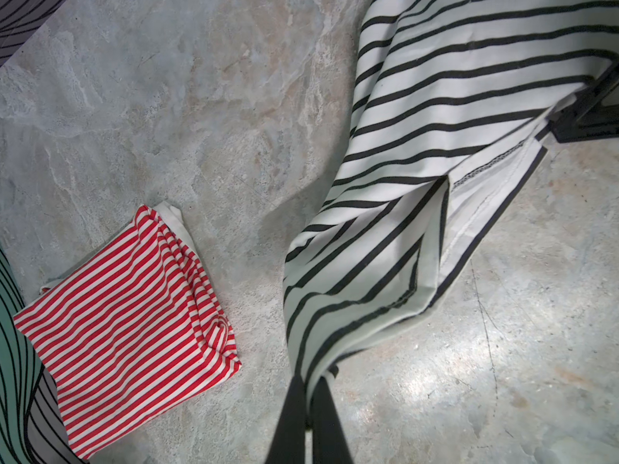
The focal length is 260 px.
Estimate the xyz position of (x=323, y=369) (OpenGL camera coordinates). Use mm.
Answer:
(5, -46, -93)

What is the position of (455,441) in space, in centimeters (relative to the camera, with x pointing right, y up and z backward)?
(12.6, -16.9, -22.4)

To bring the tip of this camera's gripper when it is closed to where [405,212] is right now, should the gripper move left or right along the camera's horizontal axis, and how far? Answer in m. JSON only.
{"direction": "right", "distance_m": 0.078}

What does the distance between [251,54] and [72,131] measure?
240 mm

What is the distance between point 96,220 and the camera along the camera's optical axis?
0.997ft

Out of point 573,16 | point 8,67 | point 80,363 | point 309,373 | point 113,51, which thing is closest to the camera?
point 309,373

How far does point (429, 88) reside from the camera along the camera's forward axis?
21.5 cm

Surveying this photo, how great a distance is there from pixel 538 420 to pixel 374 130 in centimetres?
26.1

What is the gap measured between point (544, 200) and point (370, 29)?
204mm

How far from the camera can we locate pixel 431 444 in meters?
0.227

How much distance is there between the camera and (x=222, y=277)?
0.271 metres

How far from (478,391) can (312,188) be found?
222mm

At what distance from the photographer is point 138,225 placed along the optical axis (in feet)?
0.852

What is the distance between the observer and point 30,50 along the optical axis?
335 mm

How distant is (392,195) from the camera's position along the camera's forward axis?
0.685 feet

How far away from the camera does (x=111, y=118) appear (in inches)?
12.09

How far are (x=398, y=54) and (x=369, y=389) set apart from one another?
10.93 inches

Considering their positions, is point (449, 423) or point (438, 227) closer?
point (438, 227)

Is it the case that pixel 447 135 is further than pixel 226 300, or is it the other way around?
pixel 226 300

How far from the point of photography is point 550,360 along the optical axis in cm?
21.4

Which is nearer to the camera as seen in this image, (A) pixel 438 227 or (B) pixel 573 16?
(A) pixel 438 227

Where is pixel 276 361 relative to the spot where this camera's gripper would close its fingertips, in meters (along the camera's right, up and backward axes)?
(-0.030, -0.067, -0.162)

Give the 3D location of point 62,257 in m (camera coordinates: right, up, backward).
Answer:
(-0.301, -0.029, -0.311)

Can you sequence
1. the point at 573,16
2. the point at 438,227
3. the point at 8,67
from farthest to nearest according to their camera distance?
1. the point at 8,67
2. the point at 573,16
3. the point at 438,227

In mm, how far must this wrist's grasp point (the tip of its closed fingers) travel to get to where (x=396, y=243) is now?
134

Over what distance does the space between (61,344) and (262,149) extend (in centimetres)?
29.3

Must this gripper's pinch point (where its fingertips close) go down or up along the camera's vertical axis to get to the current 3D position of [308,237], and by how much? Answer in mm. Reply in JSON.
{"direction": "up", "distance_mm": 48}
